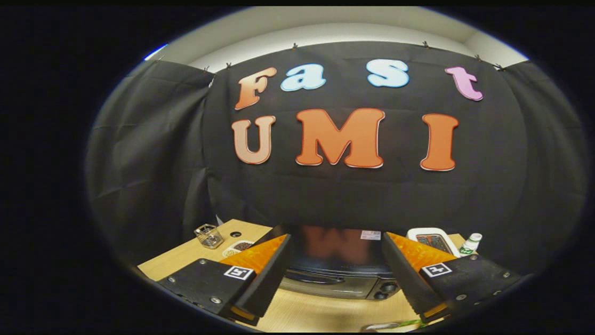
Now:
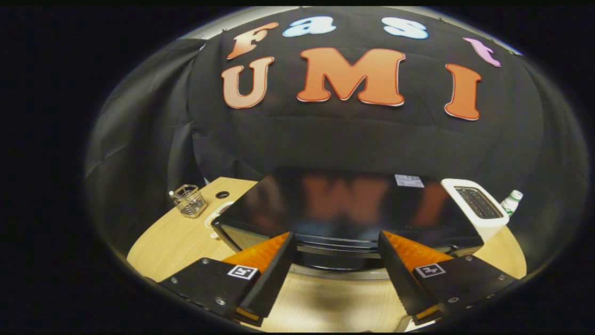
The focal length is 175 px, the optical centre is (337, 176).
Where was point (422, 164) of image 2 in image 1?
[402, 215]
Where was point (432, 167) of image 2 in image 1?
[411, 216]
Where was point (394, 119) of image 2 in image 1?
[375, 179]
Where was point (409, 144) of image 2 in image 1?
[389, 198]
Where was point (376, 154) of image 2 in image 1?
[361, 207]
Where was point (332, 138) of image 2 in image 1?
[325, 194]
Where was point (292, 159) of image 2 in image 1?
[293, 210]
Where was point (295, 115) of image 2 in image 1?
[295, 175]
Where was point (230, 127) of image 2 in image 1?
[241, 178]
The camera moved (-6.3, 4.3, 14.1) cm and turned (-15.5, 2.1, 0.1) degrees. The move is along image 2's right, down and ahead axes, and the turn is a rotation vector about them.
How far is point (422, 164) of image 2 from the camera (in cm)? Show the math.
Same point in image 1: (402, 215)
Lens distortion: too large to triangulate
Depth: about 60.4 cm
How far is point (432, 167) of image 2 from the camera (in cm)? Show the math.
Same point in image 1: (411, 216)
Lens distortion: too large to triangulate
Depth: about 60.3 cm
